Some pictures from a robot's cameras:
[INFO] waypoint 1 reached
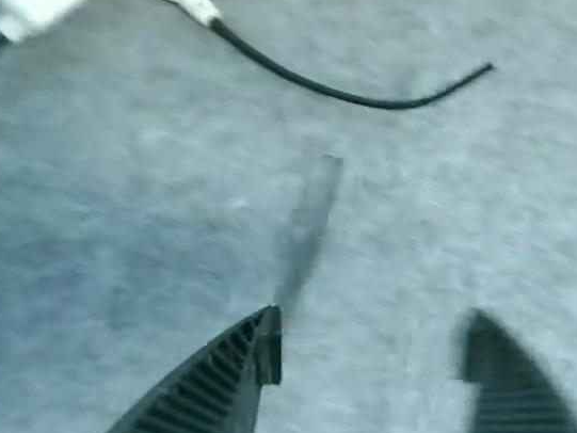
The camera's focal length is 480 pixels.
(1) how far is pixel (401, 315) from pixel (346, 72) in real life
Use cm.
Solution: 11.0
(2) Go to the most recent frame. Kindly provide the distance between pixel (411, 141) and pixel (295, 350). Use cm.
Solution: 10.4
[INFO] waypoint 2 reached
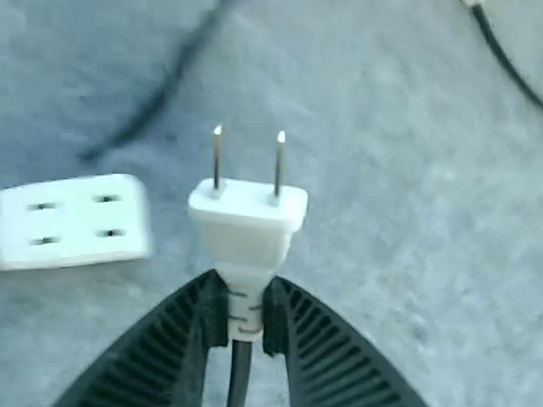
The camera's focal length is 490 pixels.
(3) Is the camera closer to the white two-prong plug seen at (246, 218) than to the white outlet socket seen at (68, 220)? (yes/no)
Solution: Yes
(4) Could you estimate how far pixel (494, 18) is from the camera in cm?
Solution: 24.6
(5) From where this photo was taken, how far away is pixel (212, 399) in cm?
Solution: 19.5
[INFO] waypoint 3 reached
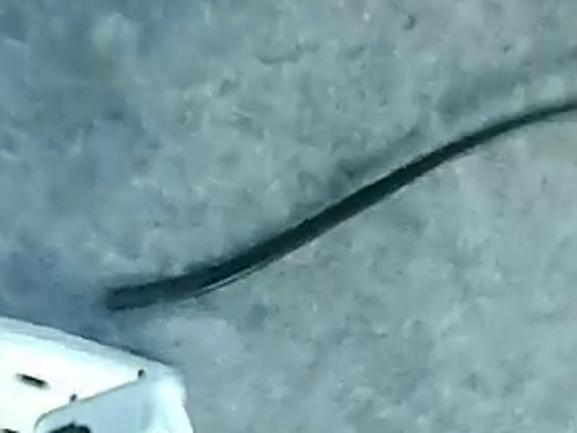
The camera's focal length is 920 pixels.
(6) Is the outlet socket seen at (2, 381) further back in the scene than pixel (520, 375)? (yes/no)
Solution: No
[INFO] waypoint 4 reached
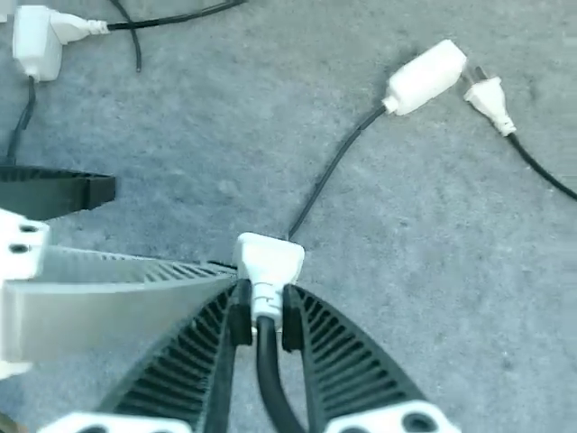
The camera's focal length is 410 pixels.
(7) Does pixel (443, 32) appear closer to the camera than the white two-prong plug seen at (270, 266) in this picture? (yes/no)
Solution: No
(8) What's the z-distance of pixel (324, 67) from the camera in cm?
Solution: 31.2
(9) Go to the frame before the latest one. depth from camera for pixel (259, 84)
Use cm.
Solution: 23.2
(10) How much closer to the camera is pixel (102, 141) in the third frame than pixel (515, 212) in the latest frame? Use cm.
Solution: 4.5
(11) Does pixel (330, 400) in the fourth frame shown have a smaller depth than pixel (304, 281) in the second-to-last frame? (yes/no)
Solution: Yes
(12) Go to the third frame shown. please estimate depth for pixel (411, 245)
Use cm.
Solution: 24.5
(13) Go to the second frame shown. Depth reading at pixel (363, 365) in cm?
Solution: 9.7
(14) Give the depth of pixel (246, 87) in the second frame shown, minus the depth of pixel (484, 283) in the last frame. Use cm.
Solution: -3.3
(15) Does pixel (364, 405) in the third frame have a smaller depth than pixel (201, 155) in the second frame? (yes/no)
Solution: No
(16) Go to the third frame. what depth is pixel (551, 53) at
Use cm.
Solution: 25.6
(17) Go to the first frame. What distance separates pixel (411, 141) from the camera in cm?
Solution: 21.6
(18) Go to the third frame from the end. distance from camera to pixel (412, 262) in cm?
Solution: 21.8
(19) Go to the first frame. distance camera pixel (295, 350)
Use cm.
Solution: 19.4
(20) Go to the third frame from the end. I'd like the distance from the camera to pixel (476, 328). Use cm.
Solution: 21.8
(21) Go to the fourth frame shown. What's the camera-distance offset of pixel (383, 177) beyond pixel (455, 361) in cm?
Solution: 4.0
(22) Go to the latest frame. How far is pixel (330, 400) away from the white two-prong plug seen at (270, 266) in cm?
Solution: 6.4
